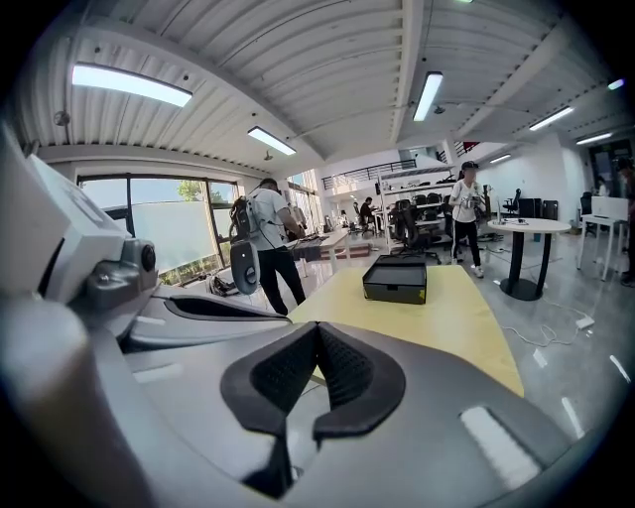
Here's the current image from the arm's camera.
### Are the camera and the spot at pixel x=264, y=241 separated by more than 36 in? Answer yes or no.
Yes.

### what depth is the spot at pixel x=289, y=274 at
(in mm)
2305 mm.

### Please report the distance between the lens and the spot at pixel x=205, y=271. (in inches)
183.2 in.

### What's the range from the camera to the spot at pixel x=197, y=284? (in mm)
3780 mm.

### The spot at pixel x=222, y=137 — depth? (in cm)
329.2 cm.

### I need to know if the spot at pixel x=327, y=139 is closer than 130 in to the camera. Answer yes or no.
No.

